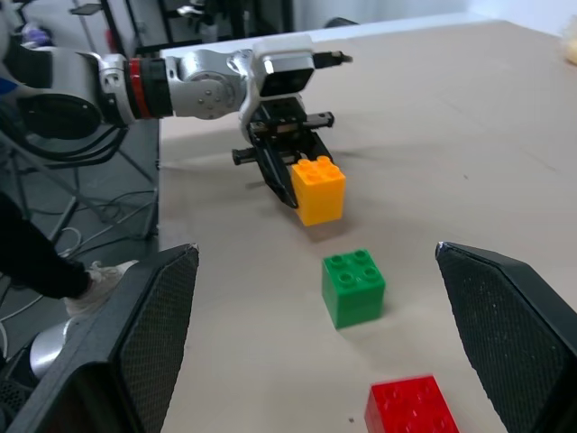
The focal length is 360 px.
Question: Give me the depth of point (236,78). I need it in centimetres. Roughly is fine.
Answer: 34cm

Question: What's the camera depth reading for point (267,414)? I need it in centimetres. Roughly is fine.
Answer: 19cm

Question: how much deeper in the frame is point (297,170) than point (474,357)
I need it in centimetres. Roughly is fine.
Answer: 19cm

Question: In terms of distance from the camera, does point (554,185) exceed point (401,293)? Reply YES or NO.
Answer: YES

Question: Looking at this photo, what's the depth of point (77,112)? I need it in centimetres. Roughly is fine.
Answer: 32cm

